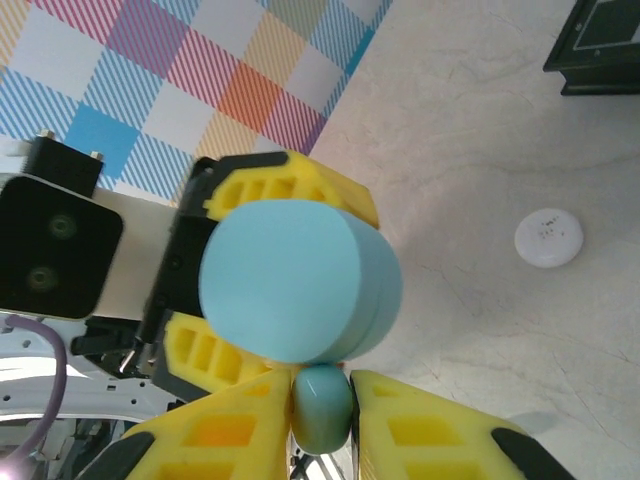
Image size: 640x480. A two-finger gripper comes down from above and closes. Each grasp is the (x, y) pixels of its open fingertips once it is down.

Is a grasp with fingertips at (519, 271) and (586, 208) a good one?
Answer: Yes

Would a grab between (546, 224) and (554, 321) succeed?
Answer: No

